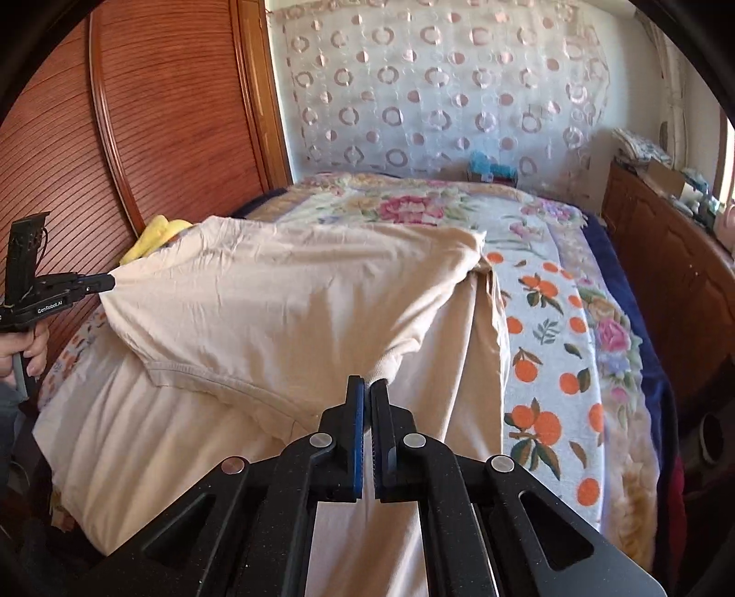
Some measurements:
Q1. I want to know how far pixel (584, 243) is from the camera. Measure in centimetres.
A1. approximately 81.7 centimetres

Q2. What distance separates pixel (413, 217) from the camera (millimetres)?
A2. approximately 972 millimetres

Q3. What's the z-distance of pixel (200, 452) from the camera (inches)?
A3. approximately 6.9 inches

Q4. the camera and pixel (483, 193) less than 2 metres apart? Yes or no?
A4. yes

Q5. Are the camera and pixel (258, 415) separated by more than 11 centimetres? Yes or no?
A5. yes

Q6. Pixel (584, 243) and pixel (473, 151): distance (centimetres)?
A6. approximately 111.8 centimetres

